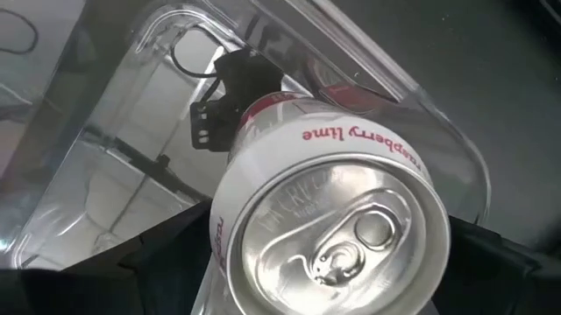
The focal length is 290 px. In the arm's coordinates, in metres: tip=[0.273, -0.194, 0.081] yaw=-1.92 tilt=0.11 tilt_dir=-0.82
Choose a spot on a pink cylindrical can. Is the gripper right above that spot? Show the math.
Pink cylindrical can: pixel (324, 218)
Spot straight below the gripper: (309, 208)
Error right in the picture: about 0.002 m
Error up in the picture: about 0.007 m, after correcting for the viewing angle (in raw pixels, the point is below the landing spot)
Picture right, in the arm's axes = (cos(yaw), sin(yaw)) = (cos(-1.92), sin(-1.92)) = (-0.342, -0.940)
Picture up, in the arm's axes = (-sin(yaw), cos(yaw)) = (0.940, -0.342)
Move = error right * picture right + error up * picture up = 0.002 * (-0.342, -0.940) + 0.007 * (0.940, -0.342) = (0.006, -0.004) m
New position = tip + move = (0.273, -0.194) + (0.006, -0.004) = (0.279, -0.198) m
Length of the move = sqrt(0.006^2 + (-0.004)^2) = 0.007 m
Lined up (within 0.02 m)? 0.007 < 0.02, so yes
